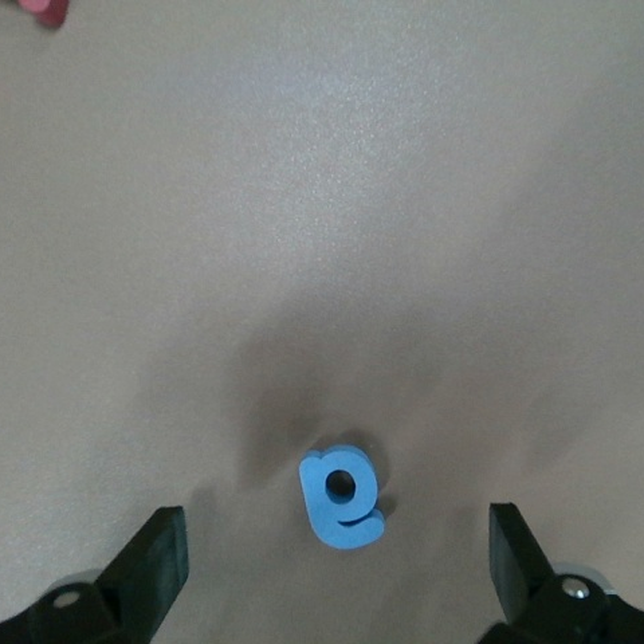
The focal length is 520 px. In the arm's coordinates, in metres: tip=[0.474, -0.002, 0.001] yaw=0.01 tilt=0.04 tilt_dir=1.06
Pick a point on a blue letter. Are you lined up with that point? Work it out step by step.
Blue letter: at (345, 522)
Going straight down, the gripper lands at: (339, 512)
Error right in the image ≈ 0.002 m
Error up in the image ≈ -0.005 m
Image right, in the arm's axes = (cos(yaw), sin(yaw)) = (cos(0.01), sin(0.01)) = (1.000, 0.010)
Image up, in the arm's axes = (-sin(yaw), cos(yaw)) = (-0.010, 1.000)
Move = error right · image right + error up · image up = 0.002 · (1.000, 0.010) + (-0.005) · (-0.010, 1.000) = (0.002, -0.005) m
New position = tip + move = (0.474, -0.002) + (0.002, -0.005) = (0.476, -0.007) m
Distance to move = √(0.002² + (-0.005)²) = 0.005 m
Lined up (within 0.02 m)? 0.005 < 0.02, so yes
